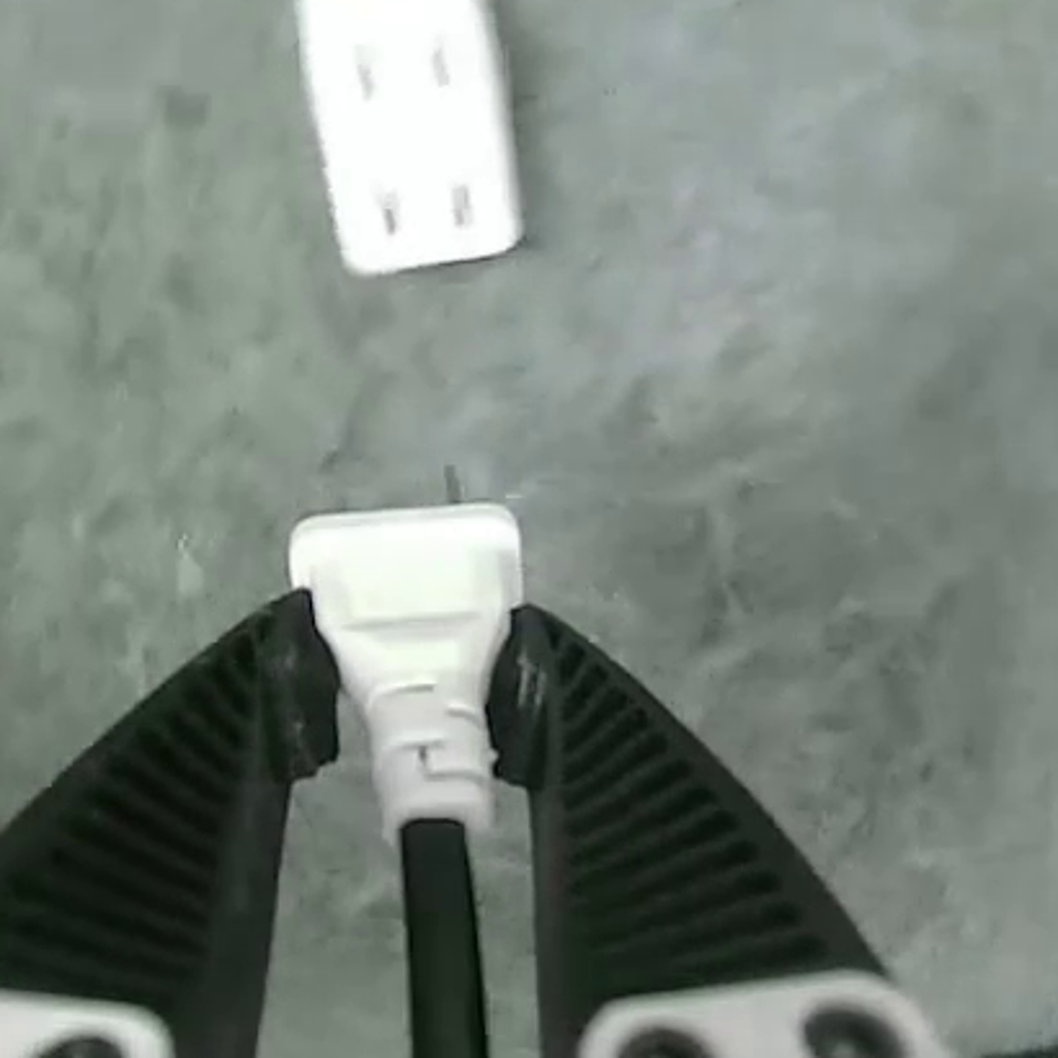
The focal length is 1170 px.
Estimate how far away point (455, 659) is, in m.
0.127
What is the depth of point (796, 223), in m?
0.230
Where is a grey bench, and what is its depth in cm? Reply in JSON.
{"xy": [878, 354], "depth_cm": 24.1}
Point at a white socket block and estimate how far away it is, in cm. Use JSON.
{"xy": [409, 91], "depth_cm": 20.4}
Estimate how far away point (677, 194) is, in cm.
22.5
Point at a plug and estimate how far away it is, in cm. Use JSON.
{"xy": [406, 574], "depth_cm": 13.1}
